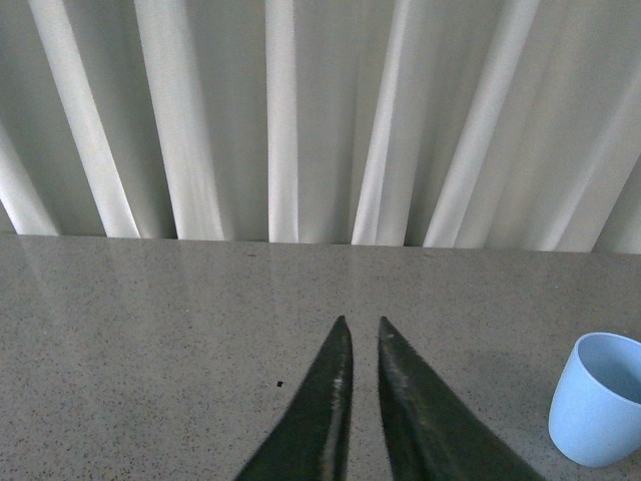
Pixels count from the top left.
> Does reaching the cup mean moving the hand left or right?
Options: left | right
right
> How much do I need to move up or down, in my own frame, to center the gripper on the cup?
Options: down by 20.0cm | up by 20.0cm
down by 20.0cm
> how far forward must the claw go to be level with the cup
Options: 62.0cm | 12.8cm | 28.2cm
12.8cm
